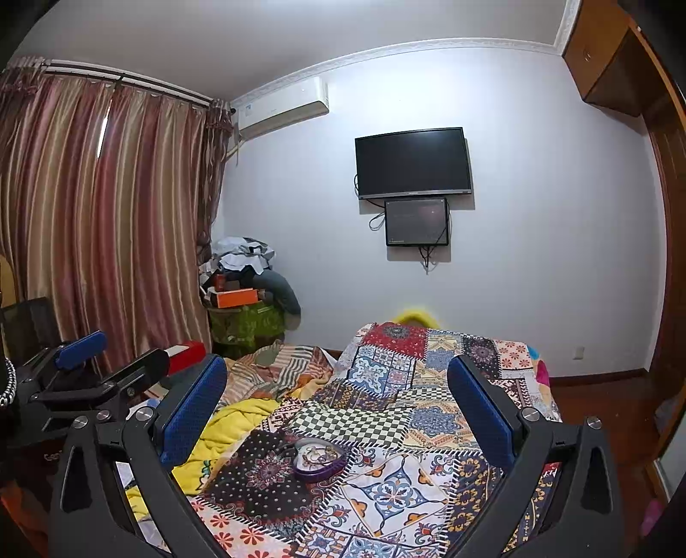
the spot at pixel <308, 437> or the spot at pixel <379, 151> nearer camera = spot at pixel <308, 437>
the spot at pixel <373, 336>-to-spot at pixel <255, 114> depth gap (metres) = 0.85
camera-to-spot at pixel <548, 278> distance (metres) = 1.27
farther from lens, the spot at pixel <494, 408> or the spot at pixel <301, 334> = spot at pixel <301, 334>
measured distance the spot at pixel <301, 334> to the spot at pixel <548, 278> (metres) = 1.86
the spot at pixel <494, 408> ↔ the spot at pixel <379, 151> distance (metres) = 1.74
